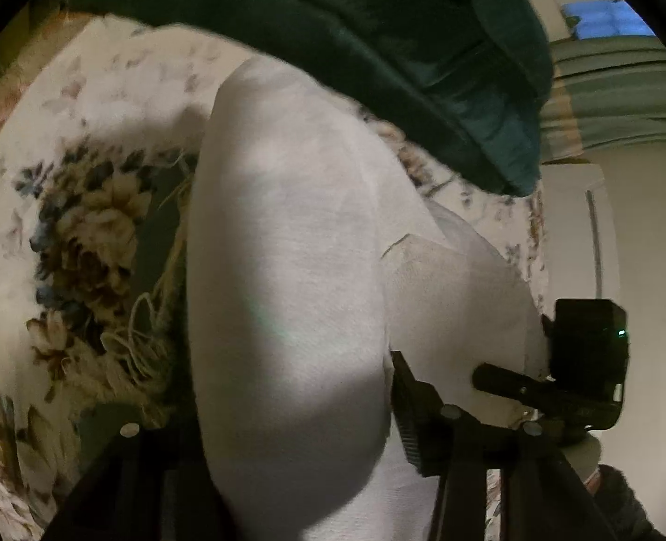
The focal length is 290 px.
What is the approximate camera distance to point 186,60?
185 millimetres

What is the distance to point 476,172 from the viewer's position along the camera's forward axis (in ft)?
1.429

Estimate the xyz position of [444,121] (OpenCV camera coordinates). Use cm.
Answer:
(14.8, -19.7, 32.4)

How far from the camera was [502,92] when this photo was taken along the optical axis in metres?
0.372

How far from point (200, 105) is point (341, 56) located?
14.4 cm

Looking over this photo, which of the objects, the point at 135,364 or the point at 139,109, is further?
the point at 139,109

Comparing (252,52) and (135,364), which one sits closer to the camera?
(135,364)

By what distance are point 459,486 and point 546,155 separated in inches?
76.10

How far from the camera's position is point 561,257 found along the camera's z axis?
1236mm

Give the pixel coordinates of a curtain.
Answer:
(620, 86)

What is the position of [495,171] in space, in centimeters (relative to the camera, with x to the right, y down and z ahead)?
(29.4, -18.2, 44.2)

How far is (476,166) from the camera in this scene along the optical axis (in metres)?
0.417

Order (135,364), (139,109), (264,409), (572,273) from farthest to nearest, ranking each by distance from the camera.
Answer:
(572,273) > (139,109) > (135,364) > (264,409)

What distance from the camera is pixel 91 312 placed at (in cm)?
14.8

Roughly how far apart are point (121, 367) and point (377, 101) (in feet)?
1.128

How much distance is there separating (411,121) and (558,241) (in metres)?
1.514

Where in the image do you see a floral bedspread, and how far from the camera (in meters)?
(93, 226), 0.153 meters

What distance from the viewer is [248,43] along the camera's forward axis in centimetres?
20.6

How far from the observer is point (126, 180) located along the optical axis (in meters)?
0.169

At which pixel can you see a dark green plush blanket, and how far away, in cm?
(372, 35), 21.9 cm
